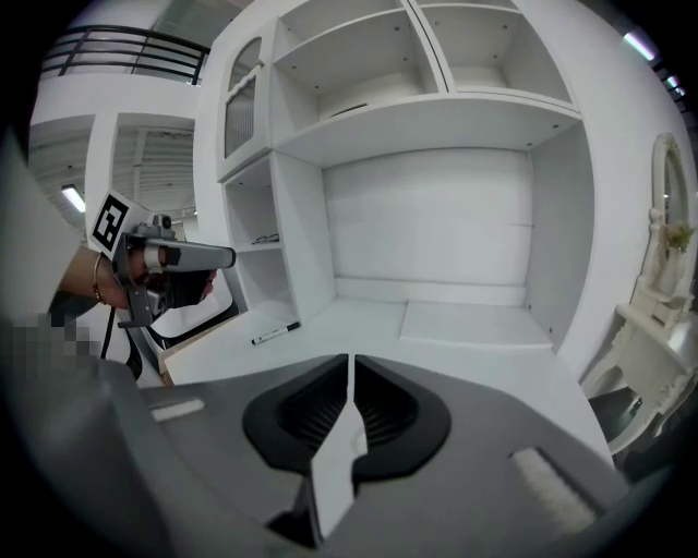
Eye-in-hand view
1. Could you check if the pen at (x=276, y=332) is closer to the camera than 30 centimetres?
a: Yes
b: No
b: No
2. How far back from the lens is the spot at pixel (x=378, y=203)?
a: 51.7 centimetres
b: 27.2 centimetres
a: 51.7 centimetres
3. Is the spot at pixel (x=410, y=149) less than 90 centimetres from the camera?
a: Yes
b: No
a: Yes
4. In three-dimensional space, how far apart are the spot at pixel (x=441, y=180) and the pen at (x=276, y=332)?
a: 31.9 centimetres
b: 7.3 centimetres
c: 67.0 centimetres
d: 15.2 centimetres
c: 67.0 centimetres
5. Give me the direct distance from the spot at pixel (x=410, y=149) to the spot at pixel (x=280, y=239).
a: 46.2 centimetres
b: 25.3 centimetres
a: 46.2 centimetres
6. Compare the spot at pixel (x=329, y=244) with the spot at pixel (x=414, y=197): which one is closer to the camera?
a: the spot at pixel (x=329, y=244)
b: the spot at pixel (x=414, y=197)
b: the spot at pixel (x=414, y=197)
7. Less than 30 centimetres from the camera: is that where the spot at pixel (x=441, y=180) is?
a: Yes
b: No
b: No
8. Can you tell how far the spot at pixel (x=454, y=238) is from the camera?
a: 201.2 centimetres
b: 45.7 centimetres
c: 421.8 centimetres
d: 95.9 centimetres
b: 45.7 centimetres
